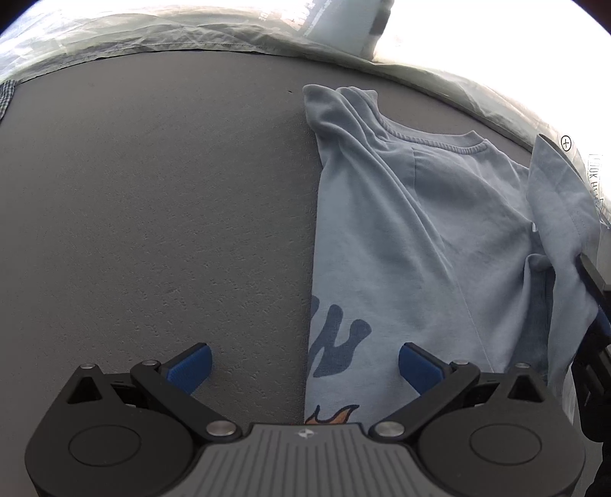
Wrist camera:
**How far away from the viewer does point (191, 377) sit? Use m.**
Depth: 0.113 meters.

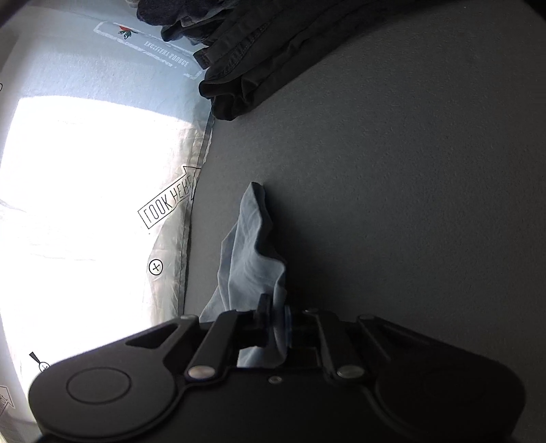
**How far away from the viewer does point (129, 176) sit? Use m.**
Depth: 0.356 meters.

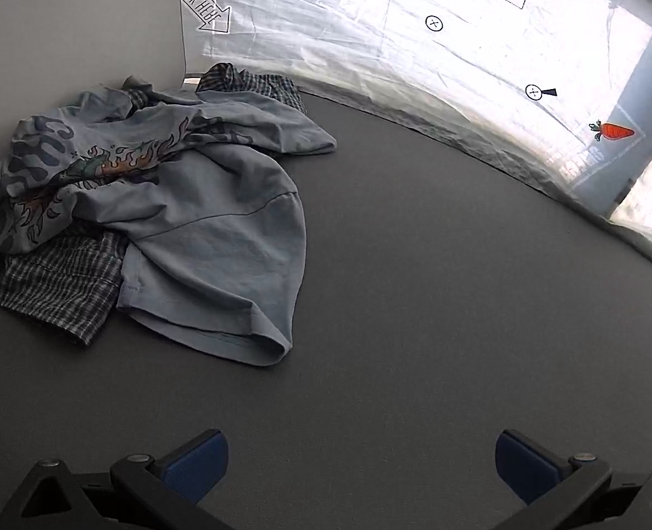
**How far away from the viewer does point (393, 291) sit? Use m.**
Depth: 0.431 meters.

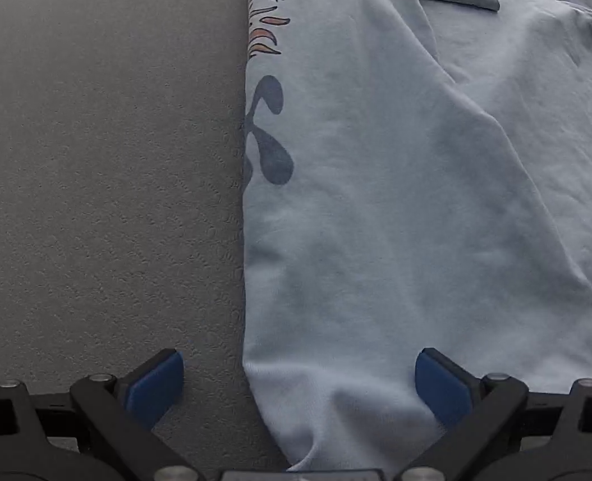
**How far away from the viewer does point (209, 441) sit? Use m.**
Depth: 0.140 meters.

